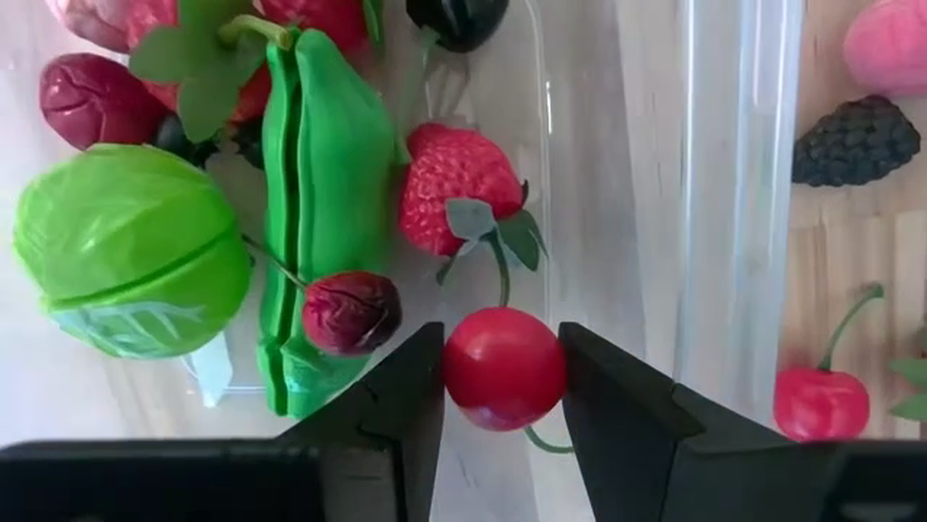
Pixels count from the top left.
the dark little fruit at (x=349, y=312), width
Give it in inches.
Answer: ~0.9 inches
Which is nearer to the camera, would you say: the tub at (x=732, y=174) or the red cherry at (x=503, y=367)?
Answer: the red cherry
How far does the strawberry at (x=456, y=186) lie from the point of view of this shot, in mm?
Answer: ~109 millimeters
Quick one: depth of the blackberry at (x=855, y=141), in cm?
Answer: ~12.3 centimeters
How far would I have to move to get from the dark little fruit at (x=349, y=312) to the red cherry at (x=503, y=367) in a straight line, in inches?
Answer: ~1.5 inches
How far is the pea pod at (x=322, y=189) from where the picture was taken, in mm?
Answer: ~104 millimeters
